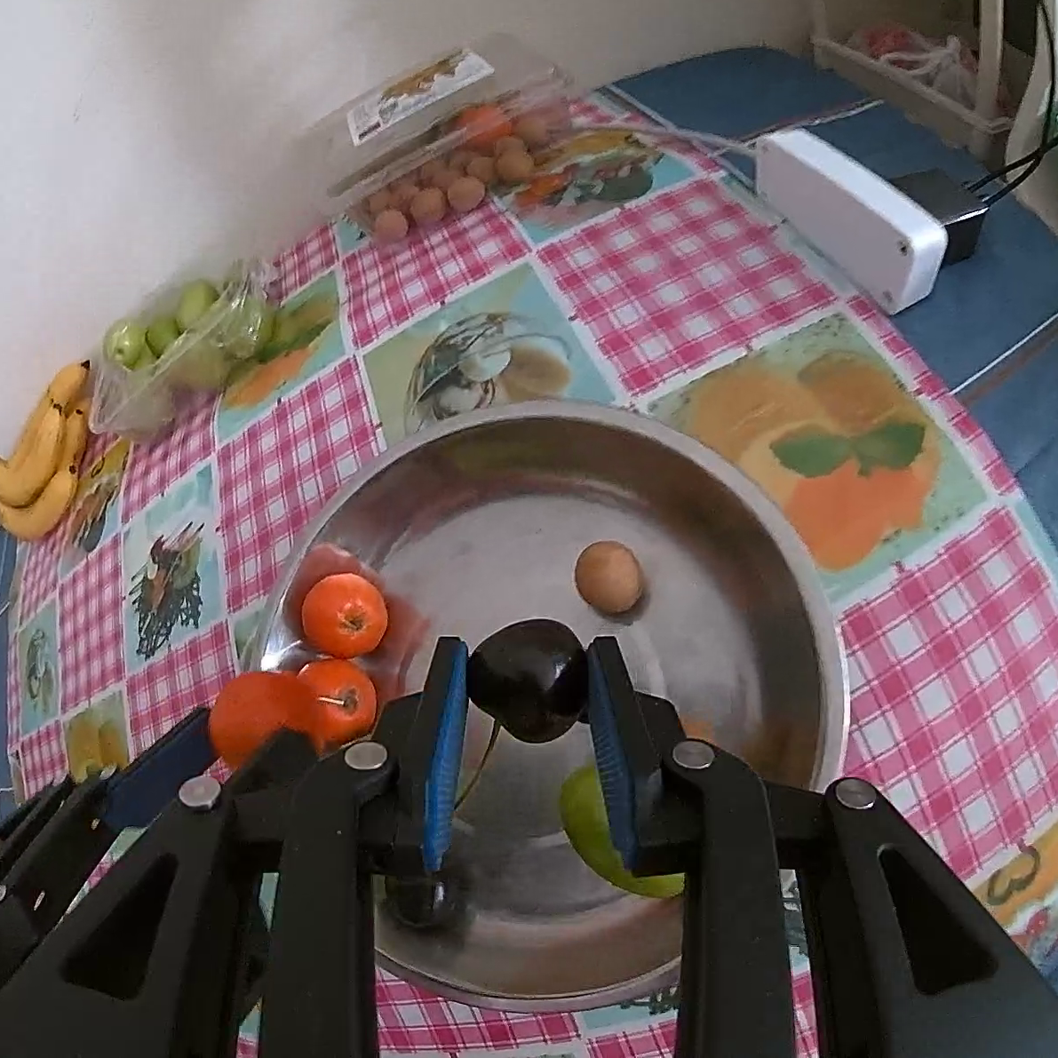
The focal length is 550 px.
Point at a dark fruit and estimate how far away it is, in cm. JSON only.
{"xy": [525, 671], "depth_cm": 11.5}
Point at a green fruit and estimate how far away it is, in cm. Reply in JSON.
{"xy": [194, 298], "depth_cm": 37.7}
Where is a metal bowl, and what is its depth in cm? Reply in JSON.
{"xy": [471, 522], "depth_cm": 24.4}
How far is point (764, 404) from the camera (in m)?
0.219
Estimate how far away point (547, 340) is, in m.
0.273
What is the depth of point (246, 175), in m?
0.356
